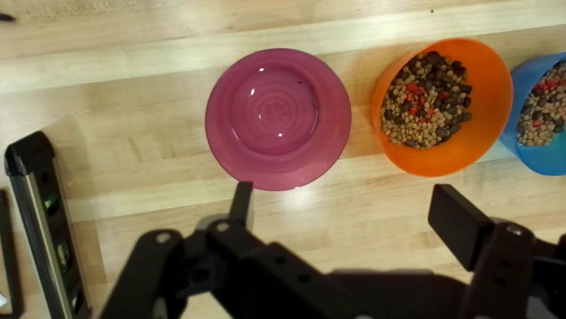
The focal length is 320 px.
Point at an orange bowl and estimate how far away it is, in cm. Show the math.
Location: (488, 106)
Opposite edges: (418, 51), (471, 164)
Apparent size = √((471 − 418)² + (164 − 51)²) = 125 px
Physical size ≈ 11.3 cm
Distance from the camera = focal length × physical size ÷ apparent size = 320 × 11.3 ÷ 125 = 28.9 cm
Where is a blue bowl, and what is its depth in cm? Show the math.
Location: (546, 160)
Opposite edges: (532, 59), (532, 170)
Apparent size = 170 − 59 = 111 px
Physical size ≈ 10.6 cm
Distance from the camera = focal length × physical size ÷ apparent size = 320 × 10.6 ÷ 111 = 30.6 cm
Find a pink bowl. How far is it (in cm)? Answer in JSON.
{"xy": [276, 111], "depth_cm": 29.4}
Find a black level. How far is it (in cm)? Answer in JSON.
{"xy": [48, 212], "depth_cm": 29.0}
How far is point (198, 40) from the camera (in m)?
0.278
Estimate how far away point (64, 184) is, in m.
0.312
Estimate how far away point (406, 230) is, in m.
0.373
